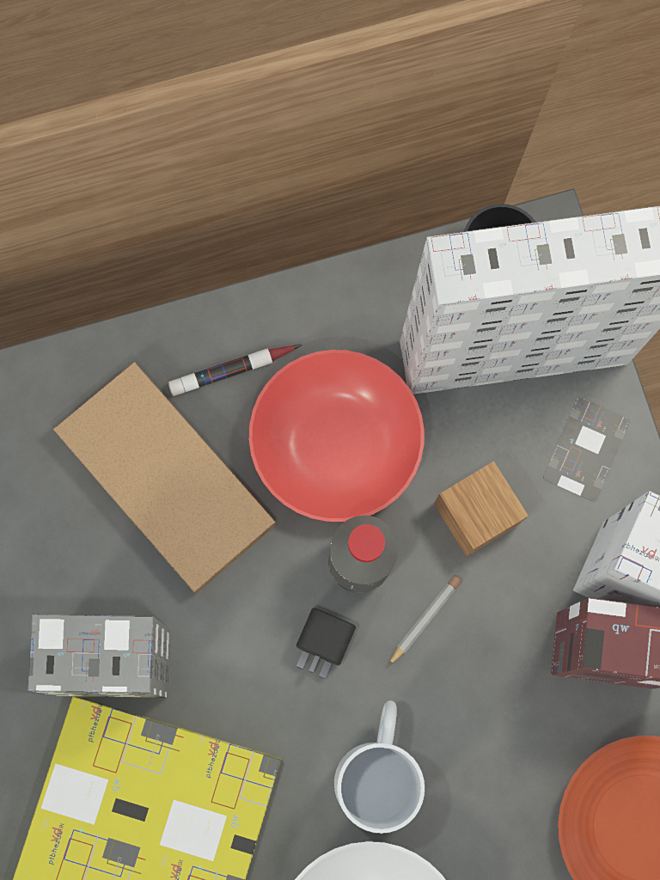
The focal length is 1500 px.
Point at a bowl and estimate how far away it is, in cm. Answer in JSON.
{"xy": [336, 435], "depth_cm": 139.0}
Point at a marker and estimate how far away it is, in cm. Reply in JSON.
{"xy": [228, 369], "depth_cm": 139.0}
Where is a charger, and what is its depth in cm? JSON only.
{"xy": [324, 640], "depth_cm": 132.4}
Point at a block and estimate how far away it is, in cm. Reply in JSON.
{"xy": [479, 509], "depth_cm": 132.6}
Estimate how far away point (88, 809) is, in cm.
126.7
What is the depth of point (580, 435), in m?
1.398
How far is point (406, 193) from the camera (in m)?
1.652
